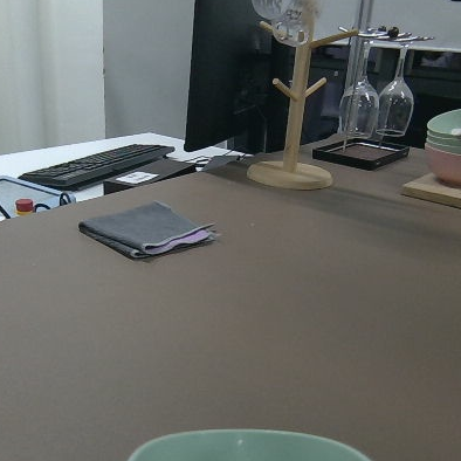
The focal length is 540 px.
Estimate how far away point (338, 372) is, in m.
0.412
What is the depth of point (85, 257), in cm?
58.3
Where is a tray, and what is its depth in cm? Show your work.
Position in the image: (363, 153)
Endpoints: (322, 147), (397, 159)
Apparent size = sqrt((397 - 322)^2 + (159 - 147)^2) = 76 px
Real size: about 15.4 cm
Distance = focal length * real size / apparent size = 540 * 15.4 / 76 = 109.4 cm
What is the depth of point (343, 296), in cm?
53.3
